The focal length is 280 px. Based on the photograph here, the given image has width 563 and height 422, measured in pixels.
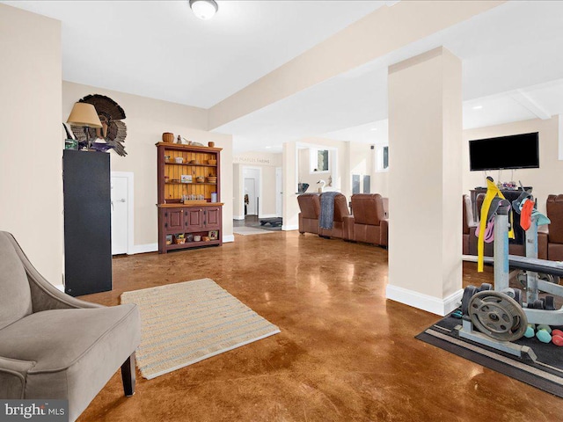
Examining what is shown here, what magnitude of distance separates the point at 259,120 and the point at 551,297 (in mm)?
4277

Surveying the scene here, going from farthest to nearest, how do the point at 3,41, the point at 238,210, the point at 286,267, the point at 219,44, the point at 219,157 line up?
the point at 238,210, the point at 219,157, the point at 286,267, the point at 219,44, the point at 3,41

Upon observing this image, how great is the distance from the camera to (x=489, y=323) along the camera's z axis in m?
1.84

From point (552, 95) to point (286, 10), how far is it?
17.3 ft

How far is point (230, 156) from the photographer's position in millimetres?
6039

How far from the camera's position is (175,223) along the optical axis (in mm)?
5008

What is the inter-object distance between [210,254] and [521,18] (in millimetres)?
4565

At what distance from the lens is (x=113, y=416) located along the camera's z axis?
128cm

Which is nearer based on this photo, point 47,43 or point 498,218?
point 498,218

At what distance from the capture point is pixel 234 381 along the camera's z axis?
4.99 feet

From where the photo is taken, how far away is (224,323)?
221 centimetres

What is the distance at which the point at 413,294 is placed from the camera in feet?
8.38

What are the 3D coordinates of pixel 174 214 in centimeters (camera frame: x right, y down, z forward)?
(-189, 7, 500)

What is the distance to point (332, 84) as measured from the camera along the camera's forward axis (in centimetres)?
329

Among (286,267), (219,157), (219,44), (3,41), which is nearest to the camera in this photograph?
(3,41)

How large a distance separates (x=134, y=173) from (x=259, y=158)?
6.56 metres

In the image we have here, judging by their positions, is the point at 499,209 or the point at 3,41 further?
the point at 3,41

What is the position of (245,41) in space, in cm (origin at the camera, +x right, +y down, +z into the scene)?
(-40, -190, 318)

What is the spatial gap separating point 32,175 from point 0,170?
8.0 inches

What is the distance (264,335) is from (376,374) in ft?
2.57

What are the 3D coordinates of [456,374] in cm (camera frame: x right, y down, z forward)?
(98, 91, 159)

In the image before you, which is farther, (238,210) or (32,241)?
(238,210)

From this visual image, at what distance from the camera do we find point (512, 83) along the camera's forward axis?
10.5ft
